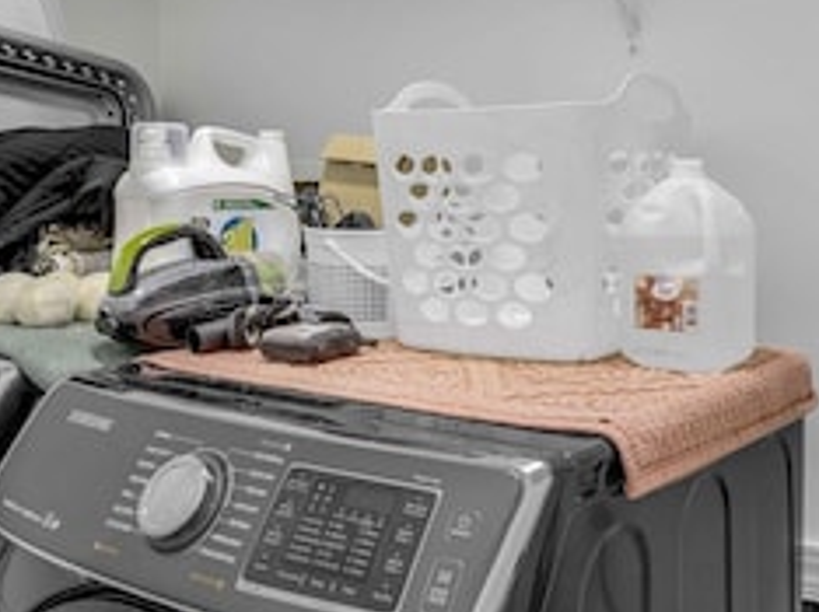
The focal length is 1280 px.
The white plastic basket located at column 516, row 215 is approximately 38 centimeters in width.
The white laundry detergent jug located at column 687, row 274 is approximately 15 centimeters in width.
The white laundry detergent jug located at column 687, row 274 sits 140 centimeters from the camera.
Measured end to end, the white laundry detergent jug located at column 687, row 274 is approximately 23 centimeters.
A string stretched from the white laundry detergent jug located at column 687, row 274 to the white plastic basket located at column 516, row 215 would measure 20 centimeters.
